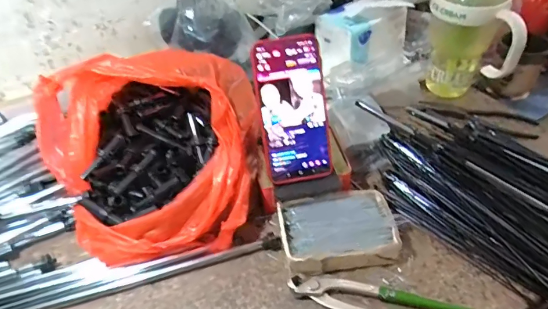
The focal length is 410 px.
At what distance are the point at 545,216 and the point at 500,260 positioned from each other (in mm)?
69

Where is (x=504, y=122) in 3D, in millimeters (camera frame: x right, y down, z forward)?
(363, -50, 644)

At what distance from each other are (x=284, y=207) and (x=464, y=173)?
0.220 meters

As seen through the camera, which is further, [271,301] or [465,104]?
[465,104]

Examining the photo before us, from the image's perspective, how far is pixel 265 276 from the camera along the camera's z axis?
464mm

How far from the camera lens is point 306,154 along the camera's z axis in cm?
48.2

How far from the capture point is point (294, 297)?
1.444 ft

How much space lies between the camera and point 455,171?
0.494 meters

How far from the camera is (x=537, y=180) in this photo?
1.559 ft

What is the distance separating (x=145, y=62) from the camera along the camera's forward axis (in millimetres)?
536

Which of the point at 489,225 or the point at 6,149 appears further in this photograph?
the point at 6,149

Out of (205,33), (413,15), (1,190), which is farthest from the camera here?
(413,15)

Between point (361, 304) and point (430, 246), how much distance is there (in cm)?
11.9

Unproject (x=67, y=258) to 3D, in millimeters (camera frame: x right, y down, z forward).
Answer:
(-250, 126, 495)

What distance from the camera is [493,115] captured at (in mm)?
656

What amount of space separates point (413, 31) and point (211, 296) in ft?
1.999

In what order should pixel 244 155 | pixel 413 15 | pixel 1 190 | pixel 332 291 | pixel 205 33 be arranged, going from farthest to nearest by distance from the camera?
1. pixel 413 15
2. pixel 205 33
3. pixel 1 190
4. pixel 244 155
5. pixel 332 291

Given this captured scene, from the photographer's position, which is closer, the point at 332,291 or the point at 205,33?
the point at 332,291

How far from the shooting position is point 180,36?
667 millimetres

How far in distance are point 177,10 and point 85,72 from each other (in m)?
0.212

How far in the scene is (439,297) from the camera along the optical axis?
17.28 inches

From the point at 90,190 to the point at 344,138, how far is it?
13.60 inches

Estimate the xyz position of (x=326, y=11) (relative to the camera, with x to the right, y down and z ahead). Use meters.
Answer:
(0.095, -0.258, 0.736)
